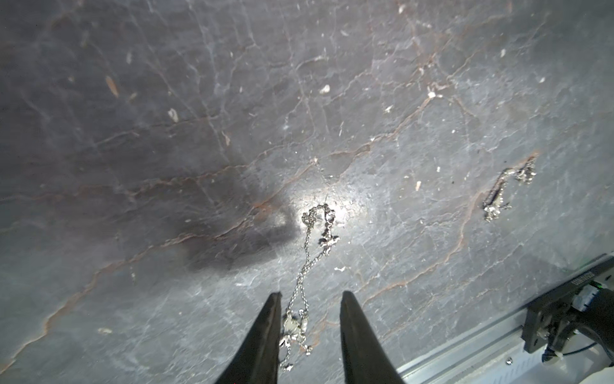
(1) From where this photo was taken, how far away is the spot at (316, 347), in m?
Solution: 0.150
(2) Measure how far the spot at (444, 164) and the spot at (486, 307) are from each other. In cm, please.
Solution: 16.8
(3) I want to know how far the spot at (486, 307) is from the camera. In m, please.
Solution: 0.217
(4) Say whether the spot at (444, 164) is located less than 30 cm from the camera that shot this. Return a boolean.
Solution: True
